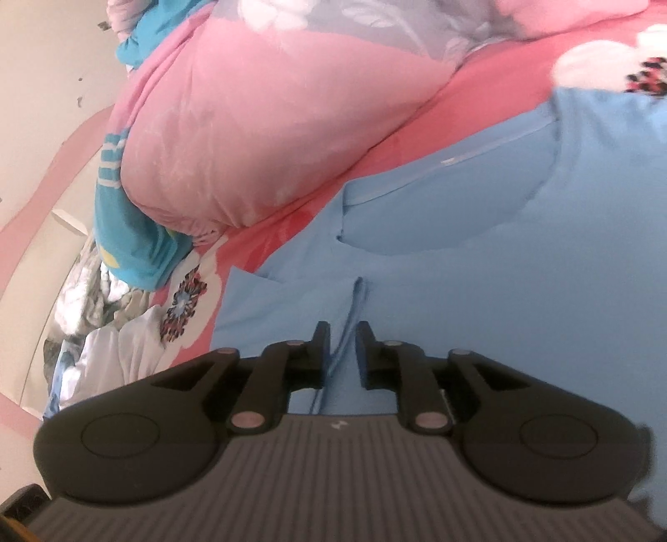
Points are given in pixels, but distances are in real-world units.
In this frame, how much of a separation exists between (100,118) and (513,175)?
4.985ft

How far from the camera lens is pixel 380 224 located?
0.720 ft

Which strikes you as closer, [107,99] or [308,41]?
[308,41]

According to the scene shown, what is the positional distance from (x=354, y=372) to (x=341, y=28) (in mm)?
254

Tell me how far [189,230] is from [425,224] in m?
0.378

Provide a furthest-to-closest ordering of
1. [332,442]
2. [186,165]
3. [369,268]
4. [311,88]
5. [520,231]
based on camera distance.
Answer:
1. [186,165]
2. [311,88]
3. [369,268]
4. [520,231]
5. [332,442]

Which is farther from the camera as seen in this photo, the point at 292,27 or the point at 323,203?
the point at 323,203

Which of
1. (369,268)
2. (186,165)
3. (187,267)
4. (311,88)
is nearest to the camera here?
(369,268)

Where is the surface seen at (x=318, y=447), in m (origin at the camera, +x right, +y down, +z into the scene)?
(-0.004, 0.034, 0.047)

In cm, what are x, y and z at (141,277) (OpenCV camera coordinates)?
(-35.1, 3.5, 46.8)

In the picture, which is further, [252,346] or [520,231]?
[252,346]

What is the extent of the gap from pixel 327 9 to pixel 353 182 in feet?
0.506

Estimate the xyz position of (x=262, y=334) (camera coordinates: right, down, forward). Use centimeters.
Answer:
(-6.0, 5.9, 22.8)

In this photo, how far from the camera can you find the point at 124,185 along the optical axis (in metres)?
0.323

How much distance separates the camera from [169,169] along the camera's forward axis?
0.290m

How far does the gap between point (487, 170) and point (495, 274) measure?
7.5 centimetres

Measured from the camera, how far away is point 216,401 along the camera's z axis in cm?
6.5

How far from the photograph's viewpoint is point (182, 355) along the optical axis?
0.338m

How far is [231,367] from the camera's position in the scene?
0.081m

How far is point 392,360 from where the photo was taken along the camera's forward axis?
0.094 metres

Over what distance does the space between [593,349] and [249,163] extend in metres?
0.284

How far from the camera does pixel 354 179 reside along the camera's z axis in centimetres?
27.7

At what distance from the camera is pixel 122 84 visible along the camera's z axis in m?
1.097
